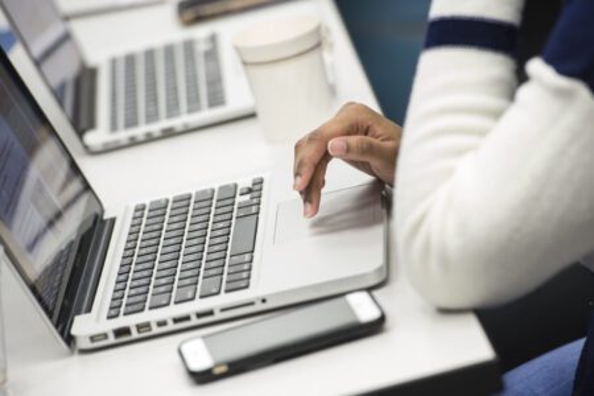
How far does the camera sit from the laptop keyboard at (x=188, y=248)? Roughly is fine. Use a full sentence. The estimated depth of the laptop keyboard at (x=188, y=248) from the camera is 110 cm.
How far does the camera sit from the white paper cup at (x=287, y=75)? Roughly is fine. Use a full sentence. The estimated depth of the white paper cup at (x=287, y=75) from the camera is 128 cm.
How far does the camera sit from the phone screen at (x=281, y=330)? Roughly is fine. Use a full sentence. The estimated depth of the phone screen at (x=281, y=330) from the camera is 99 cm.
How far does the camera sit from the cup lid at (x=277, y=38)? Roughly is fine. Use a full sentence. The estimated depth of the cup lid at (x=277, y=38) from the camera is 130 cm.
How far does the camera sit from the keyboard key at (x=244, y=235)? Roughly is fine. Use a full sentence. The estimated depth of the keyboard key at (x=244, y=235) from the camera is 109 cm.
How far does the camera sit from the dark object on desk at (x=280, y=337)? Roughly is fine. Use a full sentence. The estimated depth of the dark object on desk at (x=280, y=337) from the camera is 98 cm.
